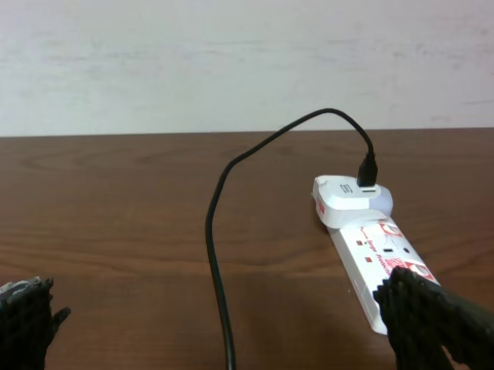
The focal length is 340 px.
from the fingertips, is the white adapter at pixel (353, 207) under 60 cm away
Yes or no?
yes
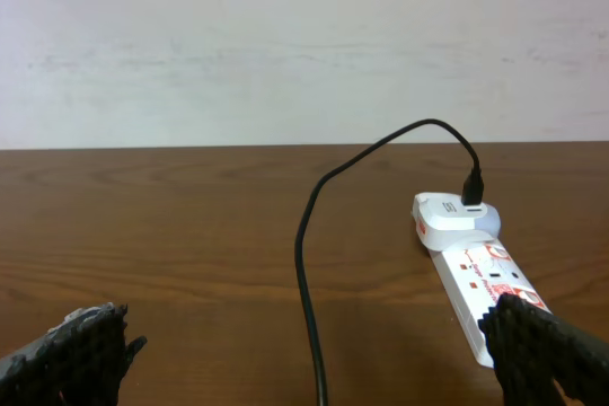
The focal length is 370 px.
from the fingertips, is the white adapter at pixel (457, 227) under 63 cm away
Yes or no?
yes
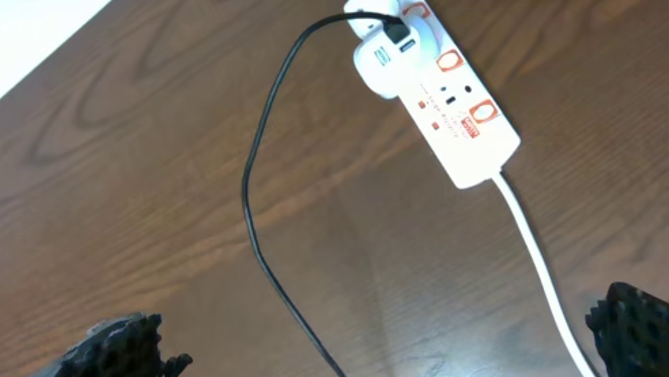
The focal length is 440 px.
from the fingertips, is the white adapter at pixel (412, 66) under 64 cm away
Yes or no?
yes
